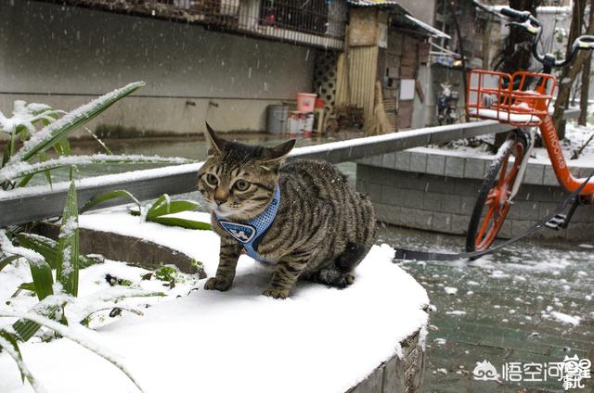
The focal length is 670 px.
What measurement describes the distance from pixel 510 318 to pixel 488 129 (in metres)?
1.90

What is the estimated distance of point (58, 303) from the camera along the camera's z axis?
1.83 meters

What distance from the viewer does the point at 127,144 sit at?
1454cm

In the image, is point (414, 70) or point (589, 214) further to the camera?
point (414, 70)

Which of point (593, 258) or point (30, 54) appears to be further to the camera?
point (30, 54)

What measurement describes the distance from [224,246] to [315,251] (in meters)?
0.34

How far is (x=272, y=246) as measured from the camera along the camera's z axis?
2.35 metres

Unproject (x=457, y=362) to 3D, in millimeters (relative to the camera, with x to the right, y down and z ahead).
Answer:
(961, 1001, 4035)

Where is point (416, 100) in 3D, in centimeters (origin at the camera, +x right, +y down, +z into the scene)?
(485, -391, 2734)

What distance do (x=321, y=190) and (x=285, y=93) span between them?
18.9m

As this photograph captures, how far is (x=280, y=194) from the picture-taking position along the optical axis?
2.42m

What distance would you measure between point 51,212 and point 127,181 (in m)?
0.39

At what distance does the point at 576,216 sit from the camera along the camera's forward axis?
25.4 feet

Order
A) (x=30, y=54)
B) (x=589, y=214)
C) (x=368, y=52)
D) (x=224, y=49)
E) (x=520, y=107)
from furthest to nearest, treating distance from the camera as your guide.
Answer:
(x=368, y=52), (x=224, y=49), (x=30, y=54), (x=589, y=214), (x=520, y=107)

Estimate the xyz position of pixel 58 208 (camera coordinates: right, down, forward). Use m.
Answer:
(-0.77, 0.04, 2.17)

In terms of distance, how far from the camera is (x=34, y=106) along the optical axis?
3.14 meters

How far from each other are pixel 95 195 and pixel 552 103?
9183mm

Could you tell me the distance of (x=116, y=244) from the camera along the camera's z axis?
3414 millimetres

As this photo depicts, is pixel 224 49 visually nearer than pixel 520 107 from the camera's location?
No

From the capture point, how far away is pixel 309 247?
2.46 metres

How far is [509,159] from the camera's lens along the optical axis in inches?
268

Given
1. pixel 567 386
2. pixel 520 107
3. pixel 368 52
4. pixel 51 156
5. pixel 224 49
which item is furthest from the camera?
pixel 368 52

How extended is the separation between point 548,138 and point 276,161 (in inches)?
190
